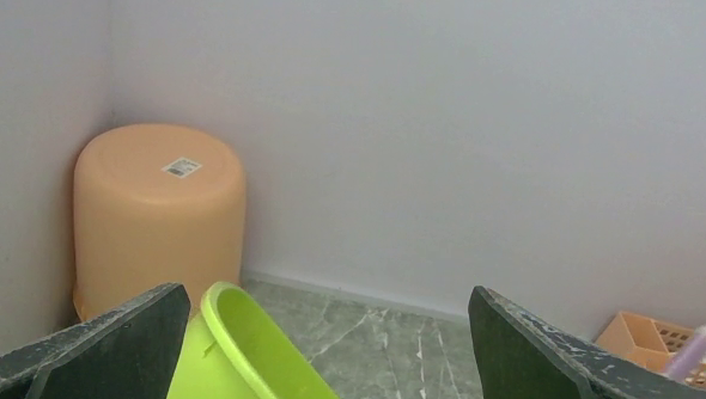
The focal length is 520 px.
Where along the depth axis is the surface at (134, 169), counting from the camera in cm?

62.0 cm

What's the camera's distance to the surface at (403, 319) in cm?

87.7 cm

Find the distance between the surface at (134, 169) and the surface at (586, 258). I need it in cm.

70.2 cm

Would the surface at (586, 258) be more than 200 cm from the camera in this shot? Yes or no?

no

